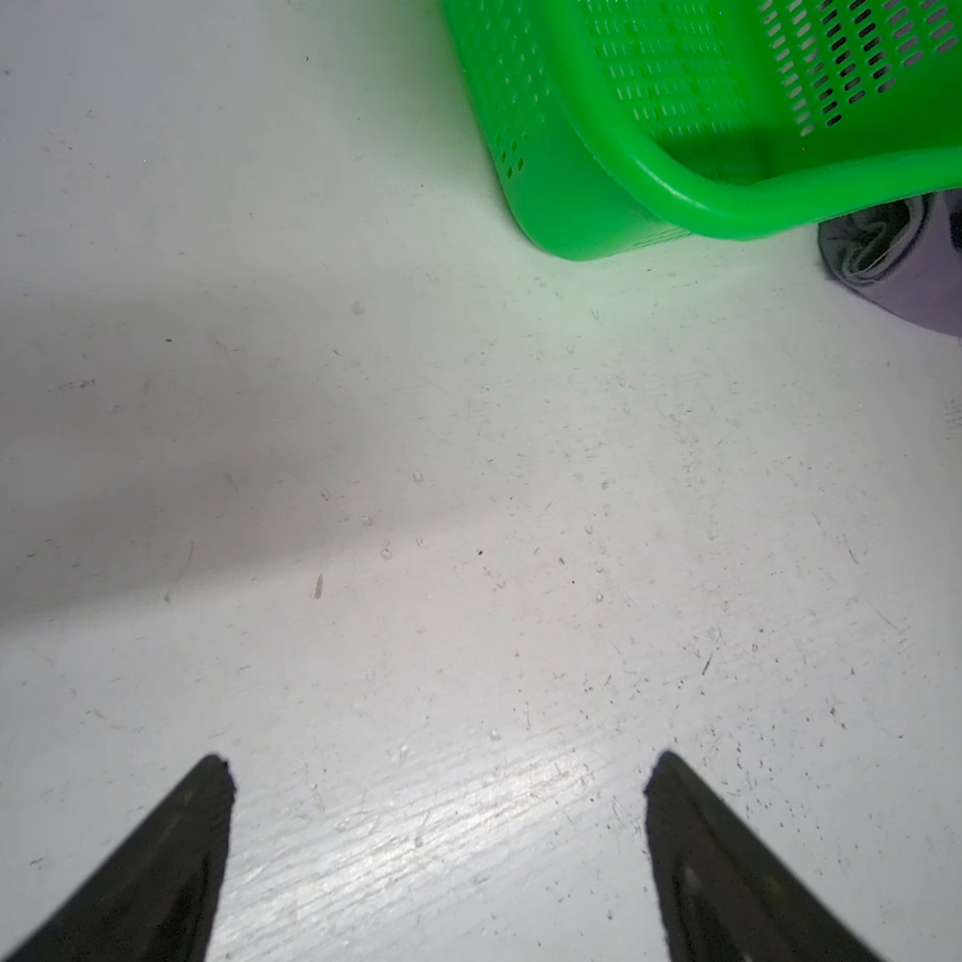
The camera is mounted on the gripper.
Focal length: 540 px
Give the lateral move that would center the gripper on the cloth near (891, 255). 26.4 cm to the right
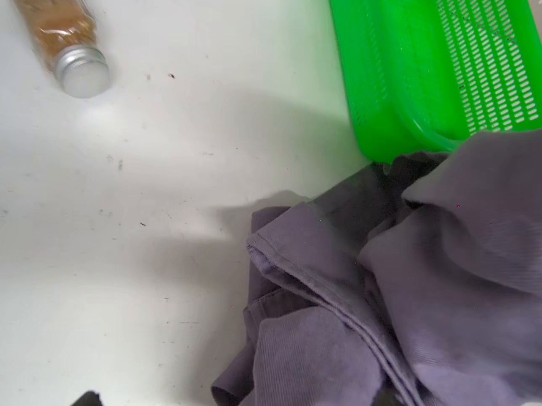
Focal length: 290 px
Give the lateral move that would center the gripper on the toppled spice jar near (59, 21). 13.5 cm to the left
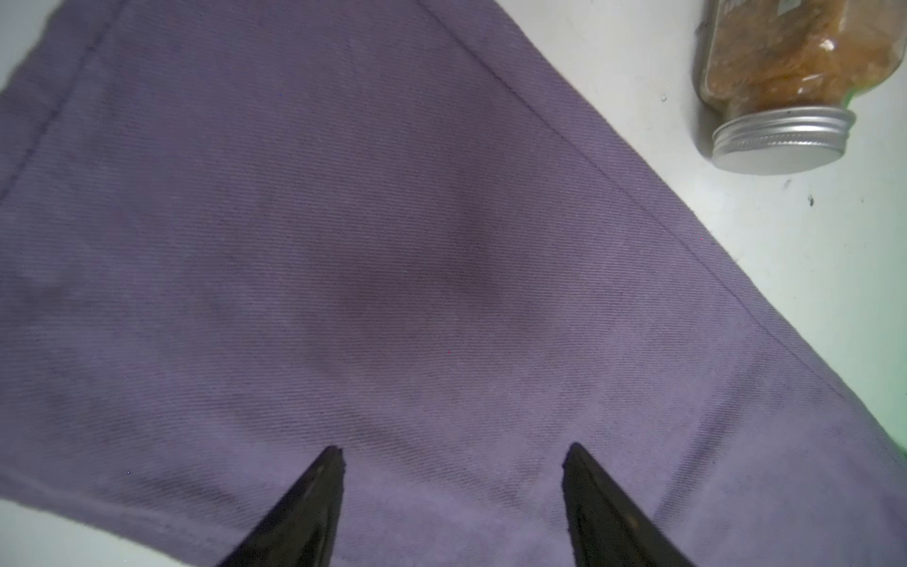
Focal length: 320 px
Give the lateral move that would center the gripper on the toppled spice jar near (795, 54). 12.8 cm to the right
